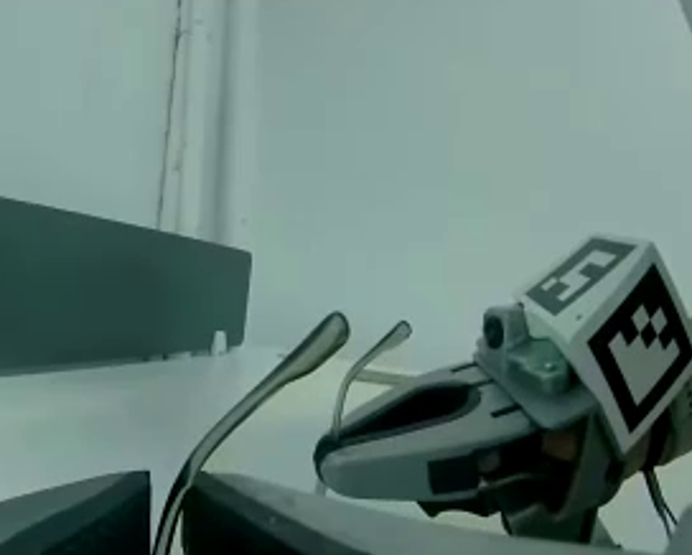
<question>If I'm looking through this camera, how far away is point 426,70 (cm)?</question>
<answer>Roughly 106.6 cm from the viewpoint.</answer>
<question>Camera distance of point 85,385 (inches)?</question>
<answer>Point 85,385 sits about 17.0 in away.</answer>
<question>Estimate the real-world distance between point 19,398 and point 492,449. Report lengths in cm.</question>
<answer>Roughly 46.3 cm.</answer>
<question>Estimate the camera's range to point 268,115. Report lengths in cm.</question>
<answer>Looks like 115.1 cm.</answer>
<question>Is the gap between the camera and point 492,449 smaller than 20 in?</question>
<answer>yes</answer>
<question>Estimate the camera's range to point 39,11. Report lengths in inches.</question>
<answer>Maybe 18.8 in.</answer>
